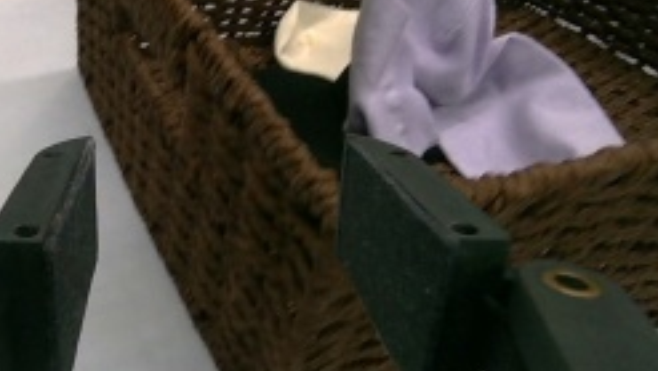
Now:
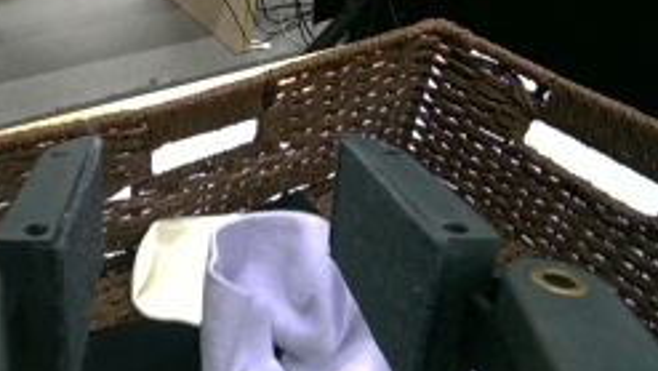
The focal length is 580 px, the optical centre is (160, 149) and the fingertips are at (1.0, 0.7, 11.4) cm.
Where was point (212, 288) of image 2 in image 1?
out of view
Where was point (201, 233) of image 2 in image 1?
[340, 21]
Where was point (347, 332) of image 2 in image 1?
[479, 84]
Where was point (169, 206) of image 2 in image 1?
out of view
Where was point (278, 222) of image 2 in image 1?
out of view
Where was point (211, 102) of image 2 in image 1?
out of view
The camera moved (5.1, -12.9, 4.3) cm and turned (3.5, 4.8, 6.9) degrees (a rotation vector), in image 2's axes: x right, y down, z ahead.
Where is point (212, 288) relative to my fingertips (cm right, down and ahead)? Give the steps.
In image 1: out of view, so can't triangulate
Depth ~ 25.7 cm
Right of the camera = (x - centre x) * depth / focal length = (212 - 160) * 25.7 / 580 = 2.3 cm
Down from the camera = (y - centre y) * depth / focal length = (288 - 149) * 25.7 / 580 = 6.2 cm
From the fingertips = (right, down, depth) - fingertips = (2.3, 6.2, 25.7) - (1.0, 0.7, 11.4) = (1.3, 5.5, 14.3) cm
Would closing now pinch that exact spot? no
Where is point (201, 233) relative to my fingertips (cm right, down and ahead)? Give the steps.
In image 1: (340, 21)
Lens distortion: small
Without the rotation = (340, 21) rotated by (-3.5, -4.8, -6.9) degrees = (272, 43)
Disparity in y = 43 - 233 = -190 px
Pixels from centre = 43 - 149 = -106 px
Depth = (focal length * move down - pixels from centre * move ahead) / disparity = (580 * (-12.9) - (-106) * 4.3) / (-190) = (-7482 - (-455.8)) / (-190) = -7026.2 / (-190) = 37.0 cm
Right of the camera = (x - centre x) * depth / focal length = (201 - 160) * 37.0 / 580 = 2.6 cm
Down from the camera = (y - centre y) * depth / focal length = (233 - 149) * 37.0 / 580 = 5.4 cm
From the fingertips = (right, down, depth) - fingertips = (2.6, 5.4, 37.0) - (1.0, 0.7, 11.4) = (1.6, 4.7, 25.6) cm
Would closing now pinch that exact spot? no
